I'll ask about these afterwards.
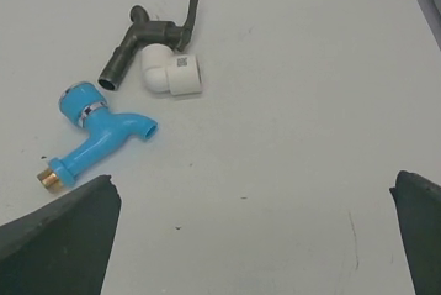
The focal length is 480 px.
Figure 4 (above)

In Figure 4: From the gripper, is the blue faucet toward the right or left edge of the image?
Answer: Left
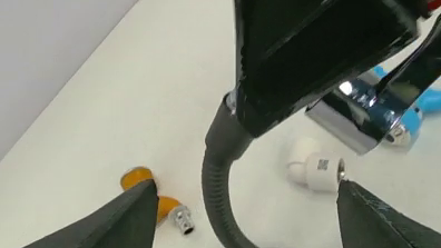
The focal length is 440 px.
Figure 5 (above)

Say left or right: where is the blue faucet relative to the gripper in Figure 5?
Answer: Right
